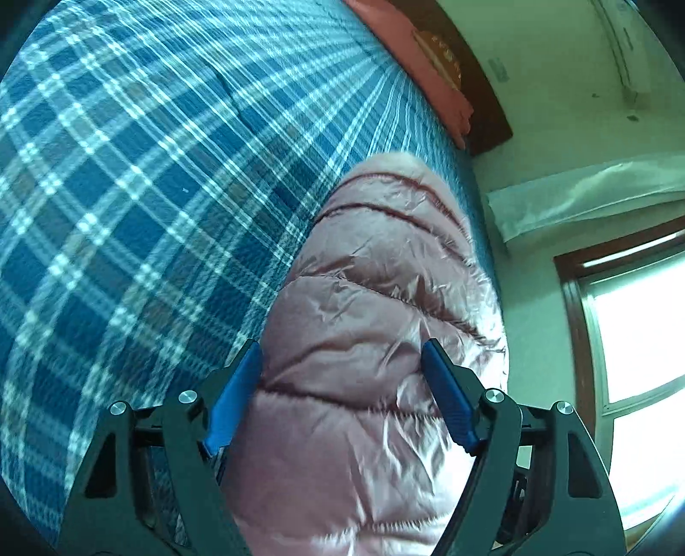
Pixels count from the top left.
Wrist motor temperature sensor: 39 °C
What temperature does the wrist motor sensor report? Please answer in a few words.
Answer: 39 °C
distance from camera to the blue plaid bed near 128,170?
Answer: It's roughly 9.0cm from the lens.
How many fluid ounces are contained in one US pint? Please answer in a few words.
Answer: 16 US fluid ounces
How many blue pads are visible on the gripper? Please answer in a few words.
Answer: Two blue pads
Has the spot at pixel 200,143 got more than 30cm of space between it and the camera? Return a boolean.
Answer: false
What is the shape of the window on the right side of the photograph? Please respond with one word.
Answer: Rectangular
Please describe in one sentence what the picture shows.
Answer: A gripper is positioned over a pink quilted puffer garment lying on a bed with a blue and white plaid cover, beside a wall with a bright window.
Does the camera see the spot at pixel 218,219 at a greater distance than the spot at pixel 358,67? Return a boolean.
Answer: false
